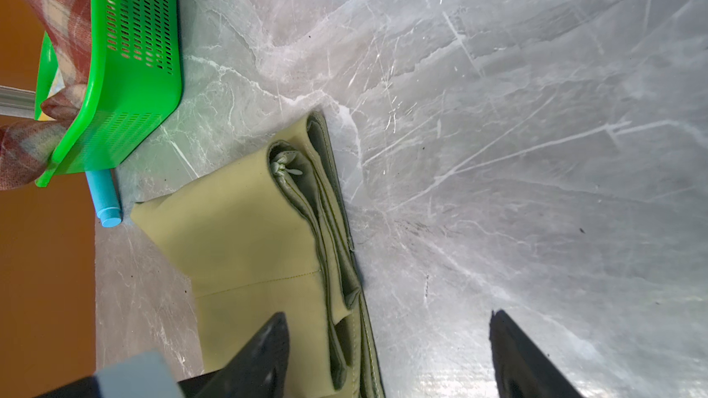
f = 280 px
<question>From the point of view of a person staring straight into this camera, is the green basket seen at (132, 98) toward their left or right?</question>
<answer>right</answer>
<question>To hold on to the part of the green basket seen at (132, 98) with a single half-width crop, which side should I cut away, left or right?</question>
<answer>right</answer>
